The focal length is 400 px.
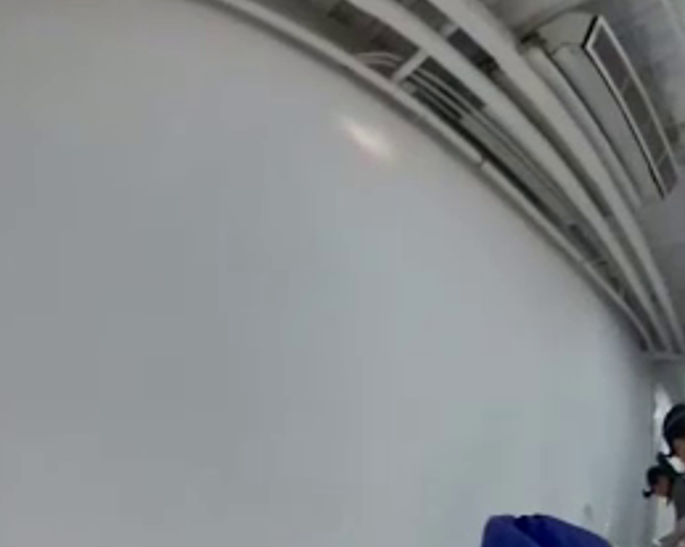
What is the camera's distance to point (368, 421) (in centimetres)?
130.6

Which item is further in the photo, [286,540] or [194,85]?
[194,85]

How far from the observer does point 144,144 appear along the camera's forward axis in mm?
1027

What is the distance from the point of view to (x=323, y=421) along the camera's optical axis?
3.865ft

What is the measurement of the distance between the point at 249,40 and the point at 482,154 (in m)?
1.235

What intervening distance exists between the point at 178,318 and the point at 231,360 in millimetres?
184

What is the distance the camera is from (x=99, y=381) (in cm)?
75.9

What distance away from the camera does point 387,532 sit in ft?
4.174

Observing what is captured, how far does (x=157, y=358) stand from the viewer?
876 mm

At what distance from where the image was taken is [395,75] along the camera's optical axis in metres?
1.776

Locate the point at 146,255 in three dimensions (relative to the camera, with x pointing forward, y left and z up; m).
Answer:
(0.935, 0.470, 0.066)

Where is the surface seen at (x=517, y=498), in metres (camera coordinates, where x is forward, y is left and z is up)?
(1.942, -0.968, -1.036)

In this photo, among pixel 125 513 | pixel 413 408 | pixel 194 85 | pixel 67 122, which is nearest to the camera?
pixel 125 513

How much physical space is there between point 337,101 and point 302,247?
68.5cm

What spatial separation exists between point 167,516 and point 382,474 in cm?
76.6

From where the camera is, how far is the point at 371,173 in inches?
64.49

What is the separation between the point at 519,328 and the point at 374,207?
1116mm

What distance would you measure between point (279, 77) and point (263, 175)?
0.447m

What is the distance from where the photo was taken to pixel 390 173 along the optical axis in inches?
67.69

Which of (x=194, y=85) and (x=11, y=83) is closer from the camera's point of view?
(x=11, y=83)

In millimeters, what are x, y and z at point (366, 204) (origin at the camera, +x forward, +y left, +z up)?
(1560, -87, 244)

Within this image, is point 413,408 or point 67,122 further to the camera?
point 413,408

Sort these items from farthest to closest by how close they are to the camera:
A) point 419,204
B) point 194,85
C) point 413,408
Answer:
1. point 419,204
2. point 413,408
3. point 194,85
